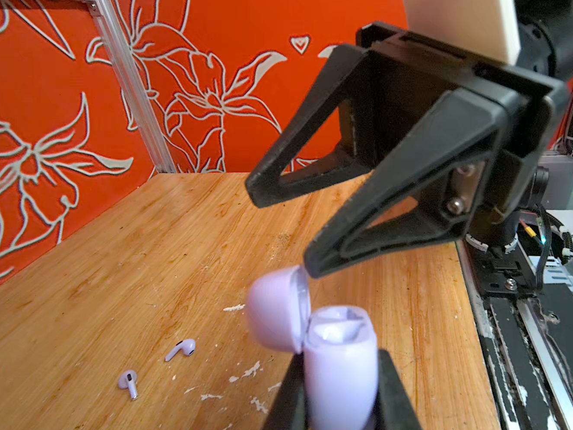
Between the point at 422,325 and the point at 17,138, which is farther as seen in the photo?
the point at 17,138

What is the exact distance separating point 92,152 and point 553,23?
32.19 inches

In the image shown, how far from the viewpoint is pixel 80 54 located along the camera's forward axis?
69.1cm

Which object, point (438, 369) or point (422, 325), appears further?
point (422, 325)

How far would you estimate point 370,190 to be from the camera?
95 mm

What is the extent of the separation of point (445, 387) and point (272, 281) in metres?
0.264

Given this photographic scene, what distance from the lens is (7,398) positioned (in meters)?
0.378

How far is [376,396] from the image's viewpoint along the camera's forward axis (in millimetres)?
73

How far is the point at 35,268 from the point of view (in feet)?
1.896

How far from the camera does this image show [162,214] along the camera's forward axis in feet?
2.136

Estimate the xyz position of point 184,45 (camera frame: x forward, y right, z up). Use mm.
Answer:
(710, -230, 368)

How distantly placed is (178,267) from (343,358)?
464 mm

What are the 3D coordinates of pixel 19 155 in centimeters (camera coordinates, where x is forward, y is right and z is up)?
(60.9, -46.4, 10.2)

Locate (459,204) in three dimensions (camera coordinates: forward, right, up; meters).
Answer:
(0.112, 0.073, 0.004)

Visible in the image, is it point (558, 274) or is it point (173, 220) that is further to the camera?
point (173, 220)

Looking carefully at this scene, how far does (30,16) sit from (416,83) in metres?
0.773

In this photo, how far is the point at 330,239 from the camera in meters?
0.097

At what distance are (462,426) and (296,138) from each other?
0.269 meters

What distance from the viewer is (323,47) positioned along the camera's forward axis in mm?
606

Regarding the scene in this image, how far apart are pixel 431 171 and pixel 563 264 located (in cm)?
40.1

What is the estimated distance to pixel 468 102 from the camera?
3.43 inches

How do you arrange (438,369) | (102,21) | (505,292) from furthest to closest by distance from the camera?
(102,21), (505,292), (438,369)

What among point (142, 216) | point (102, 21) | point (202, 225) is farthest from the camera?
point (102, 21)
